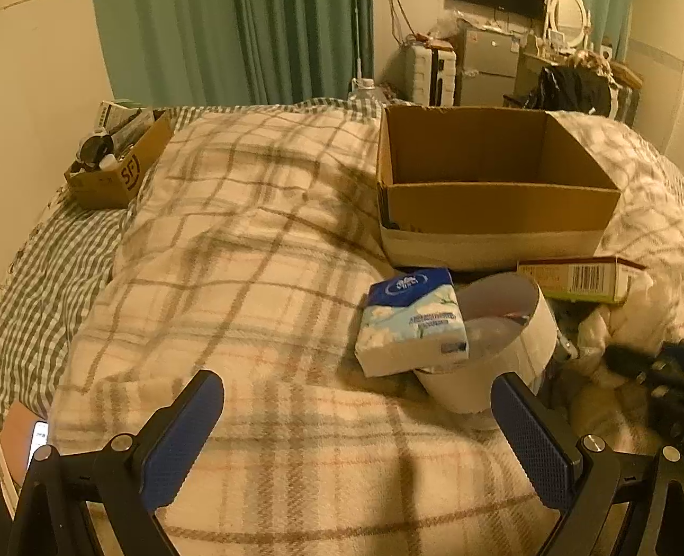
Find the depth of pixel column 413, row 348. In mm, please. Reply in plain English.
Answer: The distance from the camera to pixel column 413, row 348 is 144 mm.
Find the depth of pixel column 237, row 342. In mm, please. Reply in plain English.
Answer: The distance from the camera to pixel column 237, row 342 is 164 mm.
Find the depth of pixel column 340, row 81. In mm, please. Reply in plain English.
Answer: The distance from the camera to pixel column 340, row 81 is 2093 mm.
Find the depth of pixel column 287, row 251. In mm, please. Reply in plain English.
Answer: The distance from the camera to pixel column 287, row 251 is 237 mm.
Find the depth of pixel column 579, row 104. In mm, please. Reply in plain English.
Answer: The distance from the camera to pixel column 579, row 104 is 1040 mm.
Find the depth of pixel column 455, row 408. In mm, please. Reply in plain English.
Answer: The distance from the camera to pixel column 455, row 408 is 146 mm.
